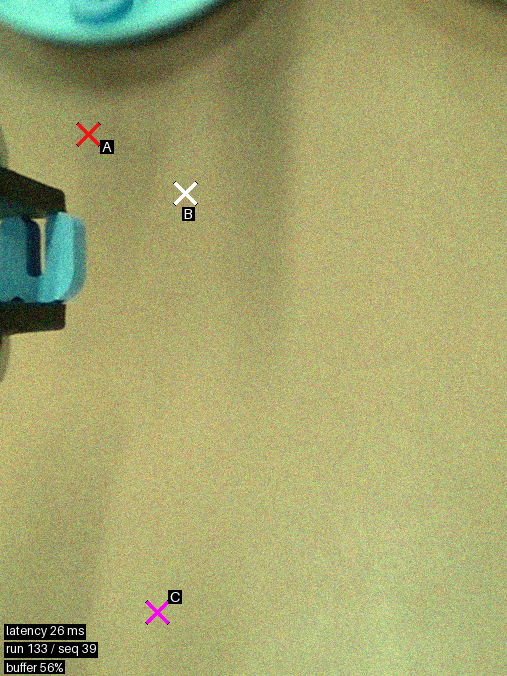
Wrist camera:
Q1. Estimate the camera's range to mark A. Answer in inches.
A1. roughly 10.7 inches

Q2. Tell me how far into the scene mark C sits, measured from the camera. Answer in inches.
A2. roughly 9.8 inches

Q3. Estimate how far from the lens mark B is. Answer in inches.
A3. roughly 10.4 inches

